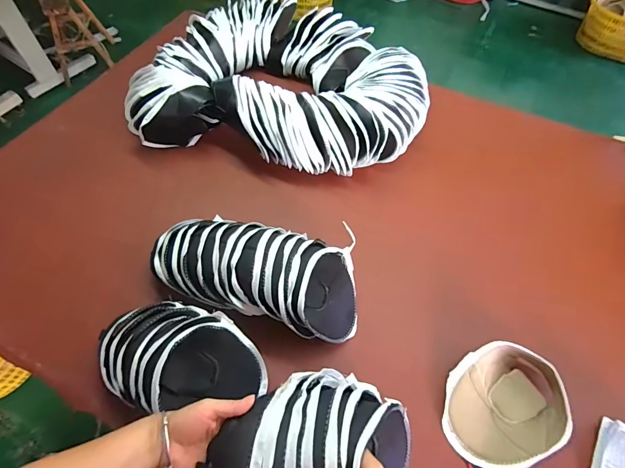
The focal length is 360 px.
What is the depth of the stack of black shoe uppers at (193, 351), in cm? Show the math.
Edge pixels: (100, 374), (257, 349)
Real span ≈ 27.6 cm
Span in the image = √((257 − 100)² + (374 − 349)²) = 159 px
Depth = focal length × real span / span in the image = 360 × 27.6 / 159 = 62.5 cm
